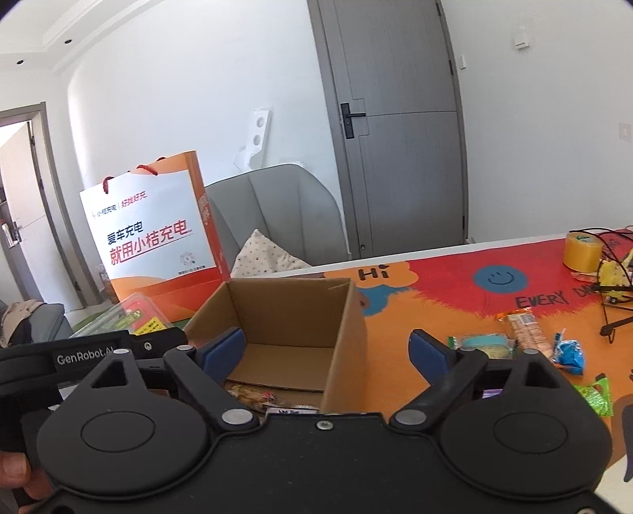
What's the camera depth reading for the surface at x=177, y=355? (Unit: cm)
8.3
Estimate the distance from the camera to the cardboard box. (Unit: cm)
33.8
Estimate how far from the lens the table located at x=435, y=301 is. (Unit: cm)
40.4
